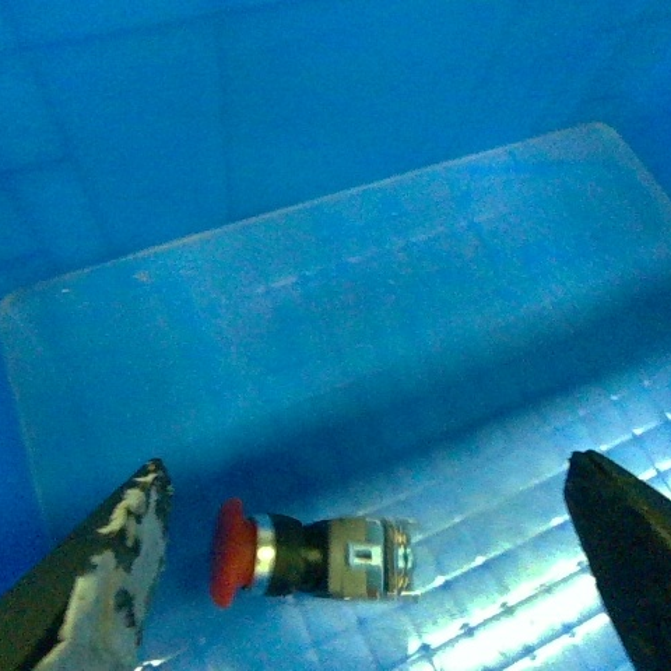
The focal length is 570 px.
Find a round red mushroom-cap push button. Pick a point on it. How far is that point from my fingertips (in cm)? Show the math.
Where the fingertips would meet: at (373, 481), depth ≈ 10.0 cm
Round red mushroom-cap push button: at (234, 548), depth ≈ 20.4 cm
Ahead = object depth - fingertip depth = 20.4 - 10.0 = 10.4 cm
Right of the fingertips ≈ -4.1 cm
Down from the fingertips ≈ 4.8 cm
Distance = sqrt(ahead^2 + right^2 + down^2) = sqrt(10.4^2 + (-4.1)^2 + 4.8^2) = 12.2 cm
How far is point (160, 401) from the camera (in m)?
0.271
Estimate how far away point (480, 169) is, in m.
0.347
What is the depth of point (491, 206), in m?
0.338
